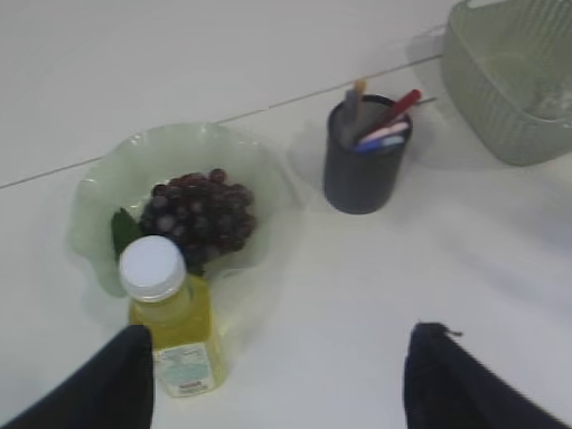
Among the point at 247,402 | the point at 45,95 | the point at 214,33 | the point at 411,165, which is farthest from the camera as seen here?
the point at 214,33

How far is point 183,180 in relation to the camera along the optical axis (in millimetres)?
536

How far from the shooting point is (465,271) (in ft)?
1.868

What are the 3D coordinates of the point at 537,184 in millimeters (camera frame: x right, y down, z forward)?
(281, -34, 629)

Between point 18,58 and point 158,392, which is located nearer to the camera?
point 158,392

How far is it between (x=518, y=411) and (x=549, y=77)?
0.720m

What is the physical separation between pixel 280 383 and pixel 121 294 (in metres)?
0.170

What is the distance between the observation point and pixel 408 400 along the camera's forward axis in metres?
0.117

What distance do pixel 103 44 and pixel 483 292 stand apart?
59.4 cm

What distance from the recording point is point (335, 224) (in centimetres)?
60.4

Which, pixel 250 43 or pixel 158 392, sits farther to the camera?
pixel 250 43

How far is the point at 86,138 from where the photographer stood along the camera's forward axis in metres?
0.678

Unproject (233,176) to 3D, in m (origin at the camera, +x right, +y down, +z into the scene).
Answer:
(-0.059, -0.043, 0.618)

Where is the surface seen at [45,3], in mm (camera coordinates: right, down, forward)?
(-361, -316, 824)

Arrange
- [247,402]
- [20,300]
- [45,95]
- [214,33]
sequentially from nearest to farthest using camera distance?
1. [247,402]
2. [20,300]
3. [45,95]
4. [214,33]

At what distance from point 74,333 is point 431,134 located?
1.503 ft

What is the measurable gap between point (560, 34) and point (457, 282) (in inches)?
13.79

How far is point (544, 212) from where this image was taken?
0.608 metres

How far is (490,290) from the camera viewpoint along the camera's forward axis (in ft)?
1.829

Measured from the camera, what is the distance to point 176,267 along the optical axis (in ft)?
1.146

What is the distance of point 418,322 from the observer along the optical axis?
540 millimetres

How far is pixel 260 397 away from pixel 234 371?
34mm

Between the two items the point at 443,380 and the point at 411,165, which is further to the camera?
the point at 411,165
